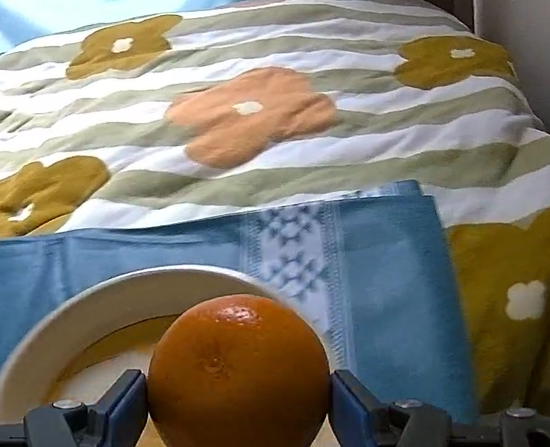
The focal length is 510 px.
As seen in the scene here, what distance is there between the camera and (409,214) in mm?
371

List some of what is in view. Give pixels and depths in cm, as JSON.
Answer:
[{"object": "round orange", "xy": [239, 387], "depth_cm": 12.0}]

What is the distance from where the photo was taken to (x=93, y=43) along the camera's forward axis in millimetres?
1184

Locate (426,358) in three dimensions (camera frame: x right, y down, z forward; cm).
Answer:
(8.8, 7.7, 28.3)

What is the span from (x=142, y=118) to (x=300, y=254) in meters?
0.62

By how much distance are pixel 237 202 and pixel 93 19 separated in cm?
113.2

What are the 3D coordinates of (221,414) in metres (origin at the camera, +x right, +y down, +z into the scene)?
(-0.013, 0.046, 0.119)

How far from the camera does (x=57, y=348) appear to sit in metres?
0.30

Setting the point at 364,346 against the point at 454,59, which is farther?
the point at 454,59

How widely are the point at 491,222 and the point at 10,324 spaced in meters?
0.54

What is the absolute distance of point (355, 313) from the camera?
31.8 centimetres

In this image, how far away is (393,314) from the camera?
1.022 feet

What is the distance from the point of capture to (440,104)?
0.80 meters

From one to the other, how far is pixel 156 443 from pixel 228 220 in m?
0.18

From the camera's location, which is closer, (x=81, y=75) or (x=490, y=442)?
(x=490, y=442)

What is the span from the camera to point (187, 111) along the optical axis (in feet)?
2.93

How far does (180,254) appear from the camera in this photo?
1.250 feet
